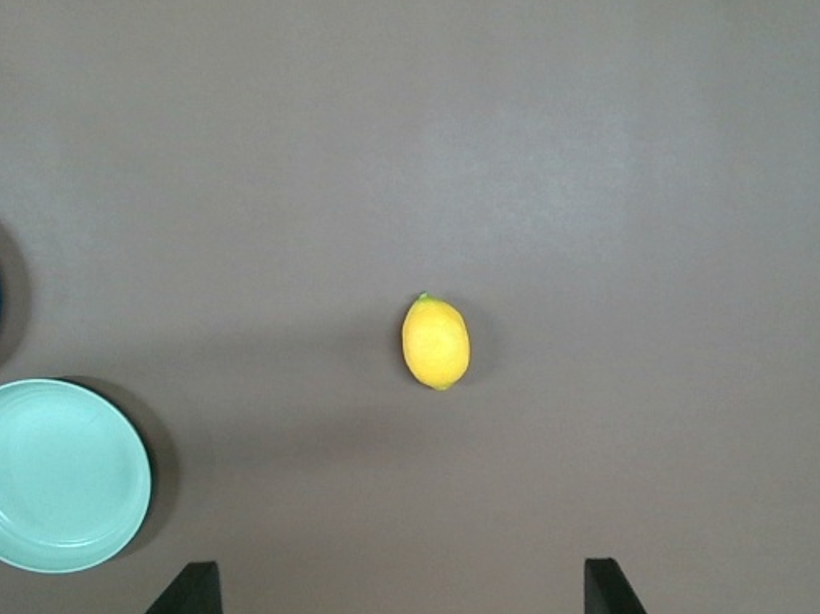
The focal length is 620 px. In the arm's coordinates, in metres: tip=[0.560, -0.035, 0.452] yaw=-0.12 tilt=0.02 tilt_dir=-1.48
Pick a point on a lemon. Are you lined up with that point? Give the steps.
Lemon: pixel (435, 339)
Spot straight below the gripper: (426, 349)
Error right in the image ≈ 0.008 m
Error up in the image ≈ 0.008 m
Image right, in the arm's axes = (cos(yaw), sin(yaw)) = (cos(-0.12), sin(-0.12)) = (0.993, -0.120)
Image up, in the arm's axes = (-sin(yaw), cos(yaw)) = (0.120, 0.993)
Move = error right * image right + error up * image up = 0.008 * (0.993, -0.120) + 0.008 * (0.120, 0.993) = (0.009, 0.007) m
New position = tip + move = (0.560, -0.035) + (0.009, 0.007) = (0.569, -0.028) m
Length of the move = sqrt(0.009^2 + 0.007^2) = 0.011 m
Lined up (within 0.02 m)? 0.011 < 0.02, so yes
